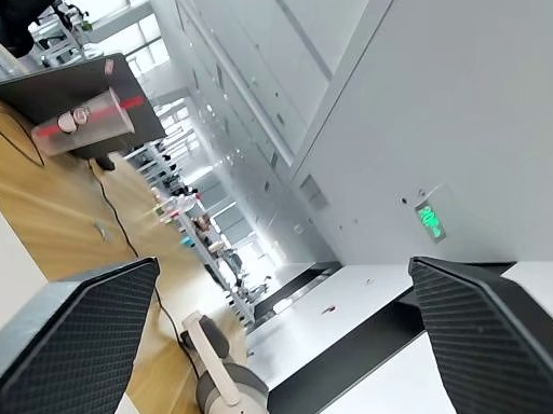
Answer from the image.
distance from camera to the spot at pixel x=108, y=390? In inches, please. Round it.
3
Is the spot at pixel x=44, y=401 further back in the scene than the spot at pixel x=109, y=206? True or false?
false
I'm wondering how far the spot at pixel x=187, y=352 is from the spot at pixel x=99, y=356. In inches, please. Round it.
27
What is the depth value of the spot at pixel x=237, y=399? In inches, please. Round it.
20
Check: the spot at pixel x=187, y=352 nearer than 10 in to camera? True or false?
false
